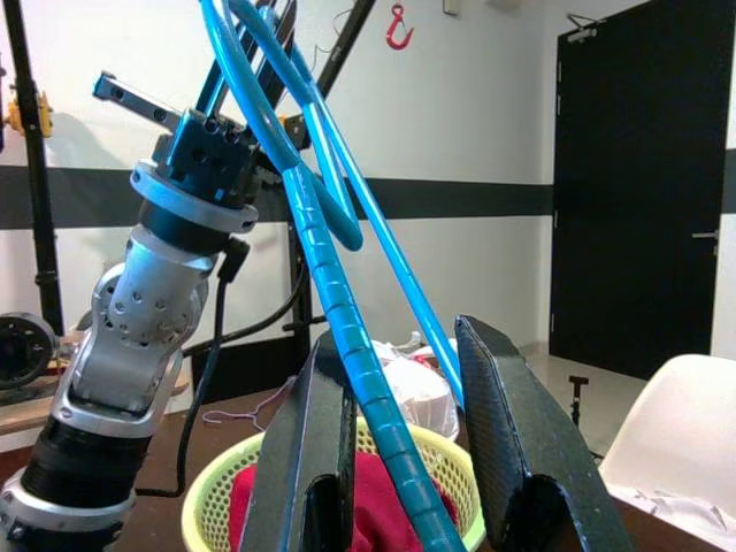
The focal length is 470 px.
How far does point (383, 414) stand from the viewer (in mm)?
77

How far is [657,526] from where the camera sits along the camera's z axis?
512 millimetres

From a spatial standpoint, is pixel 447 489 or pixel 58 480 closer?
pixel 58 480

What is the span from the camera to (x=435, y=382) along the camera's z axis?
29.01 inches

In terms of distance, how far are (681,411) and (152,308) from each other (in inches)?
41.56

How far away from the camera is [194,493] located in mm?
491

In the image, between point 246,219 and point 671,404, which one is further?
point 671,404

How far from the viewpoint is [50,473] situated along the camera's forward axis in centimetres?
24.4

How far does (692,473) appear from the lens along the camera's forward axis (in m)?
0.904

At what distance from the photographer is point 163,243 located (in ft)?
0.771

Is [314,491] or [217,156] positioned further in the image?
[217,156]

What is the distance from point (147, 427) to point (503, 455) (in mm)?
251

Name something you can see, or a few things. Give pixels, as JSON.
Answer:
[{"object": "black door", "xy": [637, 185]}]

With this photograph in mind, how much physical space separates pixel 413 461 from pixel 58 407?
24.9cm

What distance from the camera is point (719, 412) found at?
0.894 m

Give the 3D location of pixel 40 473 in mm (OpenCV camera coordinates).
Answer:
(-170, 109, 245)

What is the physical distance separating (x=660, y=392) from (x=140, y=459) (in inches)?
40.23

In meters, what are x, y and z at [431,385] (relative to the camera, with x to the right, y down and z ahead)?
(0.108, 0.186, 0.725)
